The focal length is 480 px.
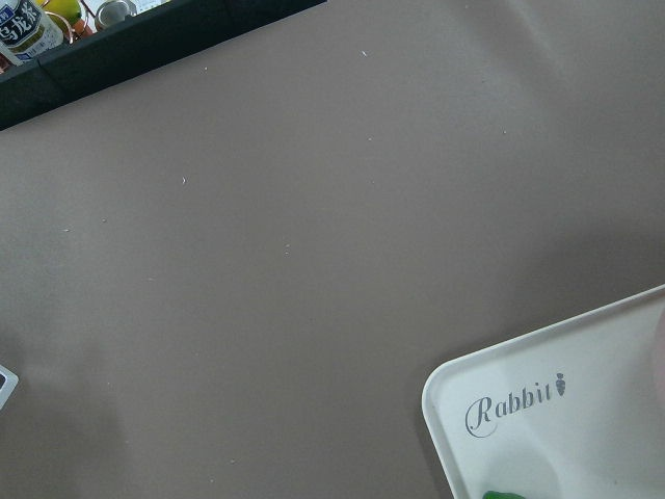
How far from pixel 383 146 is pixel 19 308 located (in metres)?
0.367

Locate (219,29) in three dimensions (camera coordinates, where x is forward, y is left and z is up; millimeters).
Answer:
(493, 116, 227)

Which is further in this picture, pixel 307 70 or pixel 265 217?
pixel 307 70

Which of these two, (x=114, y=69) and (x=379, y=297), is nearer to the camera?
(x=379, y=297)

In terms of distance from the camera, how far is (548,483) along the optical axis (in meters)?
0.364

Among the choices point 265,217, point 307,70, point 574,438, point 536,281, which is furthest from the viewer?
point 307,70

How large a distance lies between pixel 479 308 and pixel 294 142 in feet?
0.745

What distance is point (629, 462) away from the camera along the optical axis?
363mm

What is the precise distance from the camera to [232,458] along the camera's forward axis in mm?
390

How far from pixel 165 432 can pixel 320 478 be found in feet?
0.437

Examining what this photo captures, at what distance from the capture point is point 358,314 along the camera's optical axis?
412 millimetres

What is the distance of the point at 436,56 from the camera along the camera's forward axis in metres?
0.474

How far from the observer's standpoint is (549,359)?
388mm

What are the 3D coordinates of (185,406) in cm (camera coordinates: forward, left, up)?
(40.4, 12.3, -12.9)

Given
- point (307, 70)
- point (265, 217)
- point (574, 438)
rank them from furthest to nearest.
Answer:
point (307, 70)
point (265, 217)
point (574, 438)

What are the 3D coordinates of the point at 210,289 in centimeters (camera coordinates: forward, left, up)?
(42.9, 10.9, -3.3)

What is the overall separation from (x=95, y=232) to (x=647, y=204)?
498 mm

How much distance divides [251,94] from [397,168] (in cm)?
16.5

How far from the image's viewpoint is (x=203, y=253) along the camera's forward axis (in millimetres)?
439

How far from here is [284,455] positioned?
0.387 meters

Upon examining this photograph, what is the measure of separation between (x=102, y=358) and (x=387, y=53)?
0.390m

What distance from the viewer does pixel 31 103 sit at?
485mm

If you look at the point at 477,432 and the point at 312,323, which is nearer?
the point at 477,432
